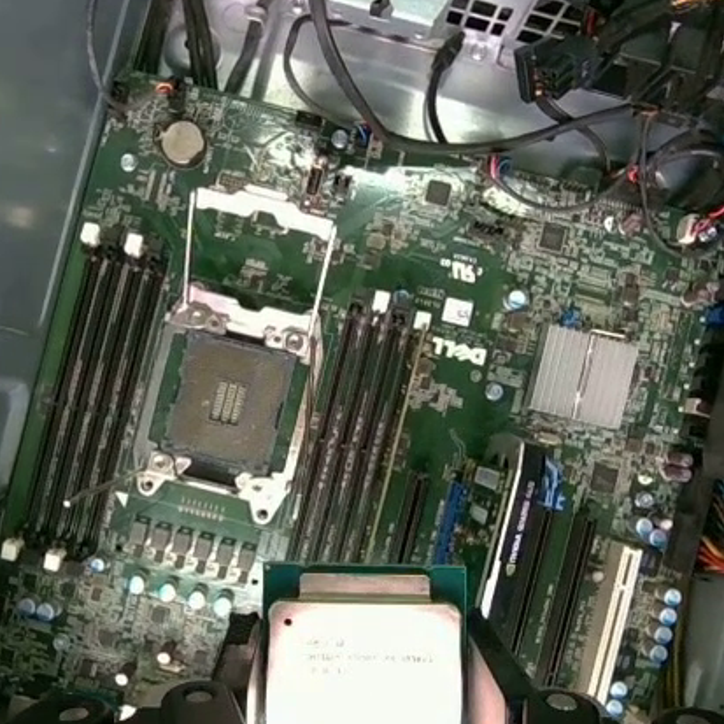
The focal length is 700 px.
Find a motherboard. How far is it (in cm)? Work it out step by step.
Pixel: (326, 353)
Opposite edges: (39, 376), (684, 528)
Size in pixels = √((684 − 39)² + (528 − 376)²) = 663 px
Real size ≈ 31.0 cm
Depth = focal length × real size ÷ size in pixels = 700 × 31.0 ÷ 663 = 32.7 cm
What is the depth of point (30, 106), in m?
0.261
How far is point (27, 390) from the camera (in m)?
0.323
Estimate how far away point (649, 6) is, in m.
0.248
